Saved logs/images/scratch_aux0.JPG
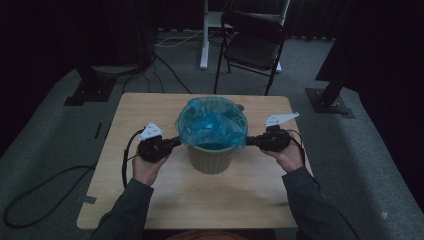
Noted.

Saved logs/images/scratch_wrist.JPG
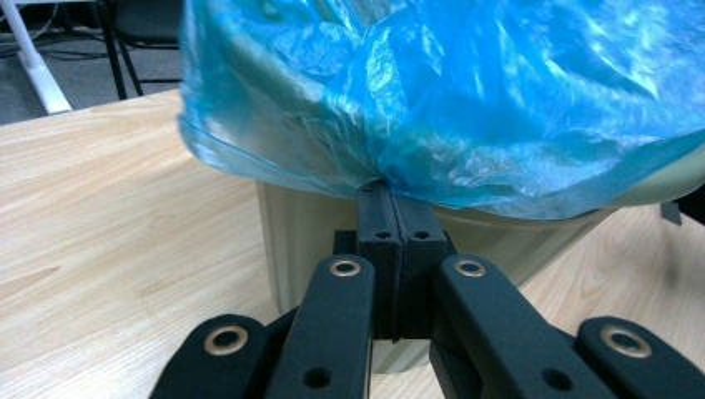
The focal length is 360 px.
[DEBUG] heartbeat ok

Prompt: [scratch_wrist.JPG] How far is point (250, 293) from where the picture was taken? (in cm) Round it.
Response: ~27 cm.

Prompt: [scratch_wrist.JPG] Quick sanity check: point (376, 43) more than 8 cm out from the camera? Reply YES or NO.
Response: YES.

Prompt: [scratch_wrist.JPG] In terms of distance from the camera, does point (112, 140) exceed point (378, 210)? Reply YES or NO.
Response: YES.

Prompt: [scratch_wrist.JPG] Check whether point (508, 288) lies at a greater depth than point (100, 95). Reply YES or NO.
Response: NO.

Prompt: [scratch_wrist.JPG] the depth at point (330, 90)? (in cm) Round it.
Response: ~10 cm.

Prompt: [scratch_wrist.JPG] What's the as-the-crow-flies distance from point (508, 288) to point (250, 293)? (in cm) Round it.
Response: ~23 cm.

